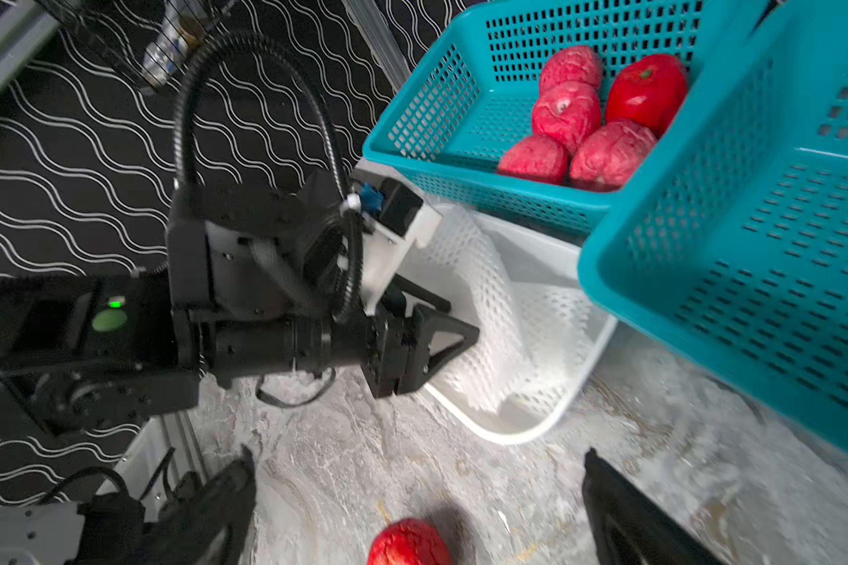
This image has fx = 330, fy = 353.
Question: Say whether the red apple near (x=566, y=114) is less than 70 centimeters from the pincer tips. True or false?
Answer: True.

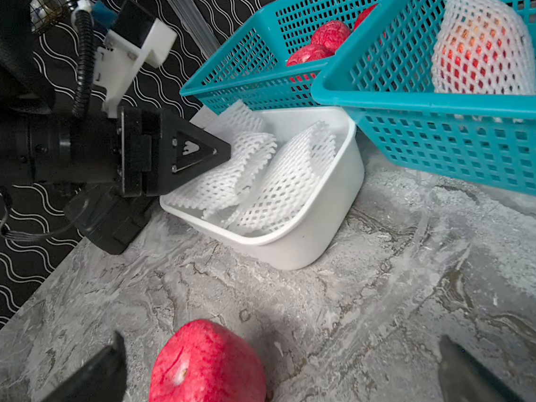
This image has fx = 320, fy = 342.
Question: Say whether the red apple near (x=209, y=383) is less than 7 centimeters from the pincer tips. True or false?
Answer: False.

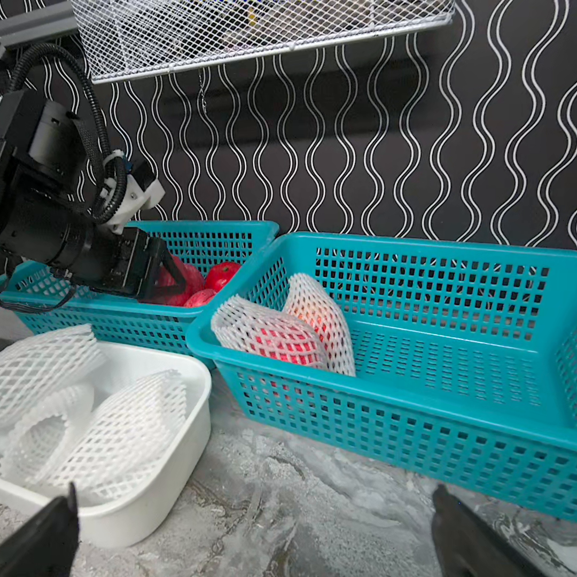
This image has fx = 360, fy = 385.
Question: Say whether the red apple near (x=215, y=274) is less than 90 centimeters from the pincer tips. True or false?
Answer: True.

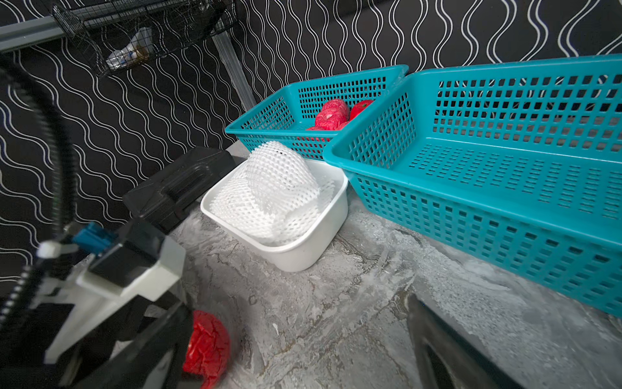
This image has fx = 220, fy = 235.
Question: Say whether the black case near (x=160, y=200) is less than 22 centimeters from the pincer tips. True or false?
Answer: False.

